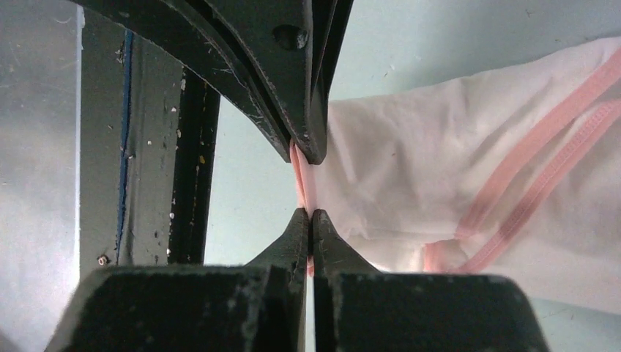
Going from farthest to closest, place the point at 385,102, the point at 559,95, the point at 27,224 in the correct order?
1. the point at 27,224
2. the point at 385,102
3. the point at 559,95

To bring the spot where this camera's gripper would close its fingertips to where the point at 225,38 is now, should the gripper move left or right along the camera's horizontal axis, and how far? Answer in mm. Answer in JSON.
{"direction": "left", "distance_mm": 20}

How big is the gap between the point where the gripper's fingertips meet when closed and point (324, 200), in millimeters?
29

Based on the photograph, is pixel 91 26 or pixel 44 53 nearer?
pixel 91 26

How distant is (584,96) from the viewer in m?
0.13

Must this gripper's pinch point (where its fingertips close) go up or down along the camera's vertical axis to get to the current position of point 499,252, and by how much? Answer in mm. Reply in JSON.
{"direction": "down", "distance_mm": 20}

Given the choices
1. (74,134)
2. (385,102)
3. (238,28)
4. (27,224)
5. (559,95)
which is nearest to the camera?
(238,28)

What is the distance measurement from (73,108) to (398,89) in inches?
11.41

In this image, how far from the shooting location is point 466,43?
155 mm

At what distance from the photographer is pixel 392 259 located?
17.8 centimetres

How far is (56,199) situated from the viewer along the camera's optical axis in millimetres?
319

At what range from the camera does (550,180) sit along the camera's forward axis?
0.14 metres

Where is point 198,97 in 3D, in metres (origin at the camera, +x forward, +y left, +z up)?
(0.235, 0.086, 0.060)

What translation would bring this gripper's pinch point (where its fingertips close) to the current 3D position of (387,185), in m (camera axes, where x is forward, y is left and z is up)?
(0.022, -0.041, 0.013)

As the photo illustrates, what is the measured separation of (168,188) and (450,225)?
208 millimetres

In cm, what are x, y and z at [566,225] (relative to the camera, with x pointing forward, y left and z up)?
(14.2, -11.6, -2.2)

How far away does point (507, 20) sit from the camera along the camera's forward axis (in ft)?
0.48

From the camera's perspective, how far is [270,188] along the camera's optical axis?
21.4 cm

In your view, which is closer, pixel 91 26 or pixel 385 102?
pixel 385 102

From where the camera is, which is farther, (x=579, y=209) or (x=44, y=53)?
(x=44, y=53)

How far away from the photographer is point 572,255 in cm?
14.3

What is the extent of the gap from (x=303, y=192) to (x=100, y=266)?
0.27 m

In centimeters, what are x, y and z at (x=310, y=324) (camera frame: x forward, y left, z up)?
(5.6, 0.0, -2.6)

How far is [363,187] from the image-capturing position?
0.577 ft

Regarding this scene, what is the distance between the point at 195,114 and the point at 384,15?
0.15m

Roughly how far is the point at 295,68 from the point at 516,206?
12.9 centimetres

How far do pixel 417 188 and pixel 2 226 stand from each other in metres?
0.48
